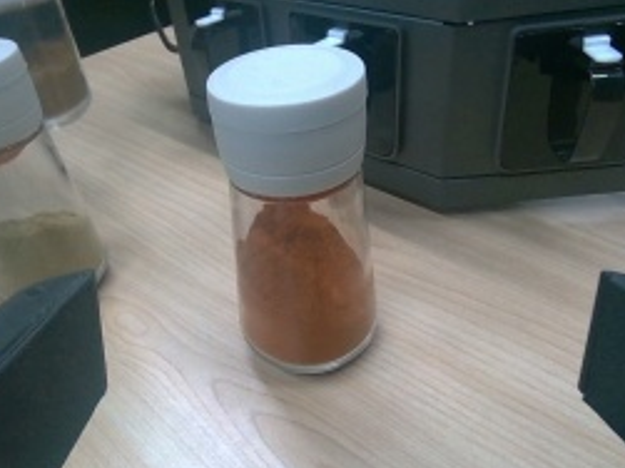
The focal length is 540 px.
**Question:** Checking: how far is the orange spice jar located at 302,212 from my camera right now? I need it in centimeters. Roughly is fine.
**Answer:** It's about 21cm away.

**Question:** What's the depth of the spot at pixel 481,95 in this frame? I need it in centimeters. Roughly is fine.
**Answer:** It's about 30cm away.

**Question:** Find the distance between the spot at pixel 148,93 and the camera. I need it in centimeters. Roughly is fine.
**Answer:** 58cm from the camera.

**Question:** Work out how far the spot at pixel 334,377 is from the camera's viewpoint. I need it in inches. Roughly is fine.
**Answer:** I'd estimate 10in.

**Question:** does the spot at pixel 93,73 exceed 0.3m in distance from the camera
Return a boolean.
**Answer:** true

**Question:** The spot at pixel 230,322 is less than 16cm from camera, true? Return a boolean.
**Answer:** false

